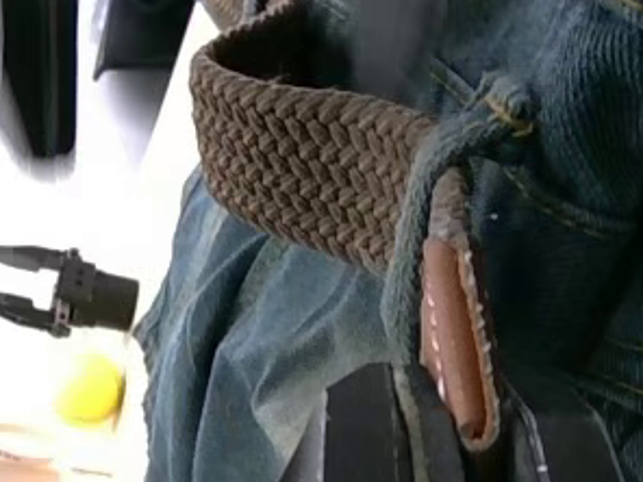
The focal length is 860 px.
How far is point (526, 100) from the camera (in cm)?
10.4
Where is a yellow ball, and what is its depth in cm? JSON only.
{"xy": [94, 391], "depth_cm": 71.4}
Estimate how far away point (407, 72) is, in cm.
15.9
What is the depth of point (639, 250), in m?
0.114
